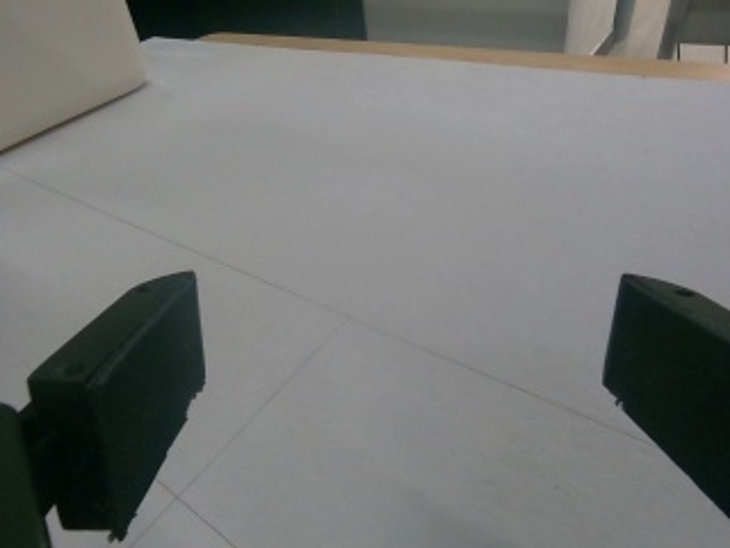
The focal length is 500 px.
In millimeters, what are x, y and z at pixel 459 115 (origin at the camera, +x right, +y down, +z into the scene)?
(67, -112, 351)

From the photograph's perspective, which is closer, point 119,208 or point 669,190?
point 669,190

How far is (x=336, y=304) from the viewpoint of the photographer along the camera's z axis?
21.7 cm

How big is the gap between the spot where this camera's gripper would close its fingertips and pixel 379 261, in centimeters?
12.5

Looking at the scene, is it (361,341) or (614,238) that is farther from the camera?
(614,238)

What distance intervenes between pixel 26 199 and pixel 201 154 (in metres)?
0.119

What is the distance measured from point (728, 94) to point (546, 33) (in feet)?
4.888

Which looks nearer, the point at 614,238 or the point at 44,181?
the point at 614,238

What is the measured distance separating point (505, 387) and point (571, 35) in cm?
172.1

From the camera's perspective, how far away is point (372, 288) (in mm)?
223

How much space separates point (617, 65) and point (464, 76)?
151 millimetres

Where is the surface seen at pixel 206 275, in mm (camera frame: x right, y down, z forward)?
(-79, 1, 245)

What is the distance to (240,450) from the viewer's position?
0.168 metres

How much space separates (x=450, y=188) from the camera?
0.279m

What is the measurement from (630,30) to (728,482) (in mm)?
2058

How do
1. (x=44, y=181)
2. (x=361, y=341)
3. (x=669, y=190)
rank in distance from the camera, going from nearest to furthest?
1. (x=361, y=341)
2. (x=669, y=190)
3. (x=44, y=181)

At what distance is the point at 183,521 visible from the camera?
151 millimetres

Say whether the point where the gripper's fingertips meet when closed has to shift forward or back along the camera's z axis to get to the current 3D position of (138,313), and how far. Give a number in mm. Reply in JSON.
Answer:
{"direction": "back", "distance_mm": 33}

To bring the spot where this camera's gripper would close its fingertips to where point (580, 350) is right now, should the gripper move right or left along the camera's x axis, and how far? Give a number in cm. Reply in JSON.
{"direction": "right", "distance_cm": 7.3}

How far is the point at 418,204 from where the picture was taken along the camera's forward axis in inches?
10.65

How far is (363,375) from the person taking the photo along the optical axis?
18.7 cm

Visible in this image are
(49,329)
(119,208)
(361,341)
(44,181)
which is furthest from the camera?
(44,181)

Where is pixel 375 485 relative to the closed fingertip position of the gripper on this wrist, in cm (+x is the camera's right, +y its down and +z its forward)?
(-0.4, 5.9, 4.1)

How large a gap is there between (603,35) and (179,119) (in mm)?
1696

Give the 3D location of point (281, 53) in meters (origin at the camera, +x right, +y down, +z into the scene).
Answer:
(-0.087, -0.228, 0.511)

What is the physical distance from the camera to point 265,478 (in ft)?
0.523

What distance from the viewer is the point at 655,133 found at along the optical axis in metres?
0.300
